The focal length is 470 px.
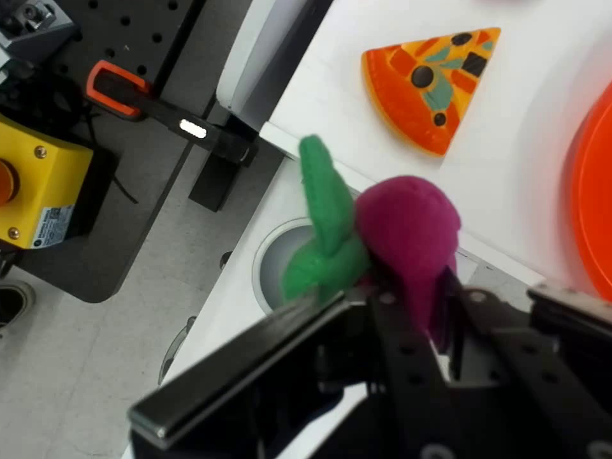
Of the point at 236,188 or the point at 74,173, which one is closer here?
the point at 74,173

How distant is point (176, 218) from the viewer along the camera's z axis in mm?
1122

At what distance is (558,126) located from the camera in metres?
0.24

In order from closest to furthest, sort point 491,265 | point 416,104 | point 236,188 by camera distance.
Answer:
point 416,104 → point 491,265 → point 236,188

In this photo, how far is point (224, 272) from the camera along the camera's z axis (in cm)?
65.6

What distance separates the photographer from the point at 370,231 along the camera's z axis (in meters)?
0.15

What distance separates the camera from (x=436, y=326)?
137mm

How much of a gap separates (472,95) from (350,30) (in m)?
0.07

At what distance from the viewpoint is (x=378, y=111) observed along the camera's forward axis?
0.25 m

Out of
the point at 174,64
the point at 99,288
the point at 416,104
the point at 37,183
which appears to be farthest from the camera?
the point at 99,288

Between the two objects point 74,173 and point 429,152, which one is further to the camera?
point 74,173

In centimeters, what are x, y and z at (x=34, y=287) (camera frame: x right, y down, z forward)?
(-64.5, 13.9, 114.5)

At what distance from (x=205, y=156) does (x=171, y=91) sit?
30.24 inches

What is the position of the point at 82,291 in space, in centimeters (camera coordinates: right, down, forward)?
(-17.5, 4.9, 37.6)

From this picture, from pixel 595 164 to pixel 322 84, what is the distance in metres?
0.14

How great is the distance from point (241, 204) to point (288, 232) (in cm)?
49.4

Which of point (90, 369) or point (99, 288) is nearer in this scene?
point (99, 288)

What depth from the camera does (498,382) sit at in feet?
0.32

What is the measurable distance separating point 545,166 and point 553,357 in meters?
0.18

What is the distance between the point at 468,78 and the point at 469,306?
14.8 cm

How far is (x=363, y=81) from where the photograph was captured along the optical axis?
0.801ft

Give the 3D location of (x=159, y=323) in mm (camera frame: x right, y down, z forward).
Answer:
(-355, 228, 1150)

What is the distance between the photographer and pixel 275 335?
10.7 cm
